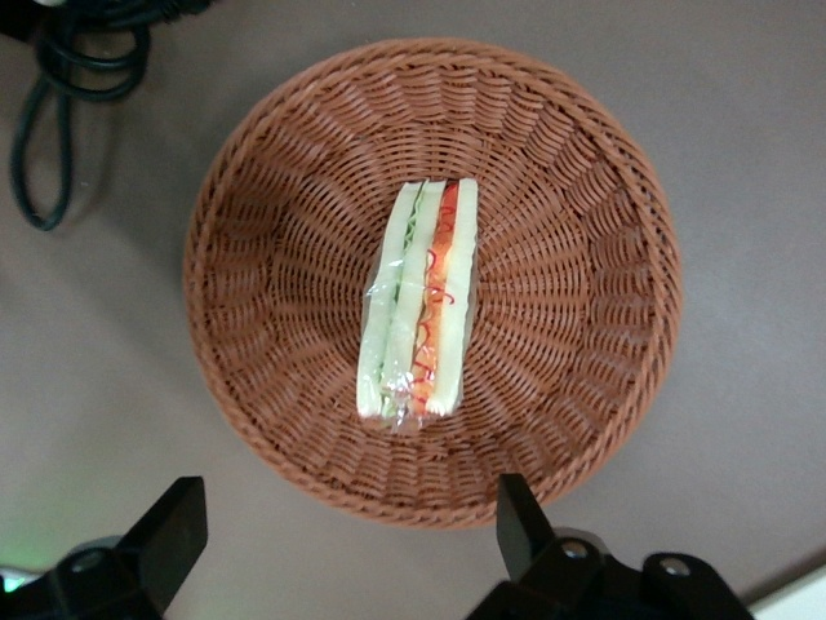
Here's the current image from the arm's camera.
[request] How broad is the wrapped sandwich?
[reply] Best guess: 0.054 m.
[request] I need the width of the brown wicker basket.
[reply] Approximately 0.290 m.
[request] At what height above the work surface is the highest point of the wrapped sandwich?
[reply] Its top is 0.126 m up.
